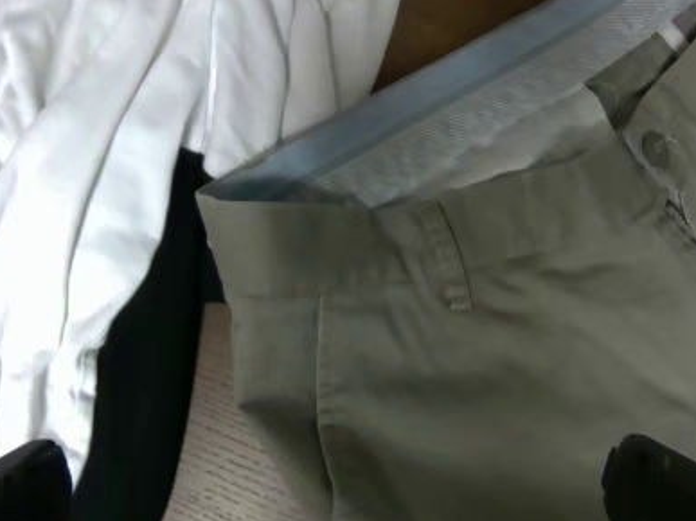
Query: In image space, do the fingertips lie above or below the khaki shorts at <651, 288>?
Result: Below.
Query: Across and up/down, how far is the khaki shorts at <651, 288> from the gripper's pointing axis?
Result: Right by 14.3 cm; down by 5.5 cm.
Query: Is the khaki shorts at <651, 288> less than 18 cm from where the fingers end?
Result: Nope.
